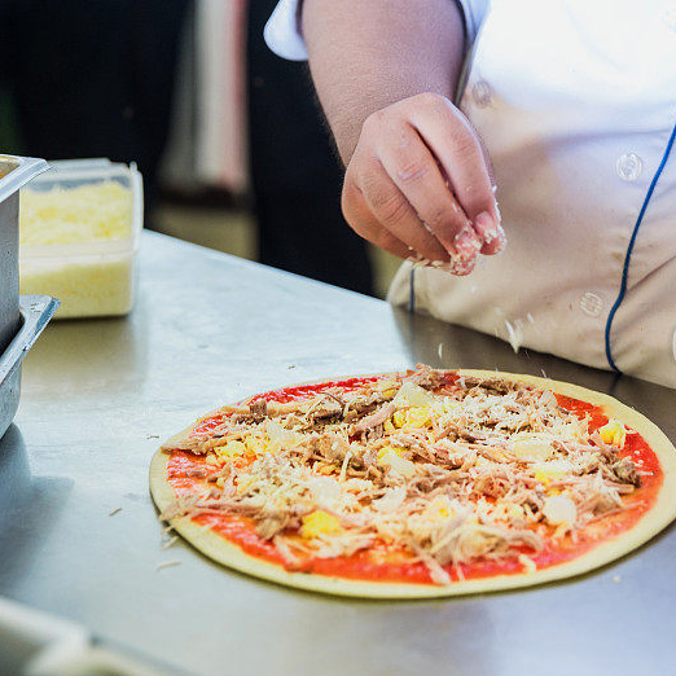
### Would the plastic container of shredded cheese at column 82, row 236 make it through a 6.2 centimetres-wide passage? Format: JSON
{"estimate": false}

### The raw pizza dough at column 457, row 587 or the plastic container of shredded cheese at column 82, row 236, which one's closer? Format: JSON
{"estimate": "raw pizza dough"}

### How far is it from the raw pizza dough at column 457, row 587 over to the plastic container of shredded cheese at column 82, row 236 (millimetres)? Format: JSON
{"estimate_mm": 561}

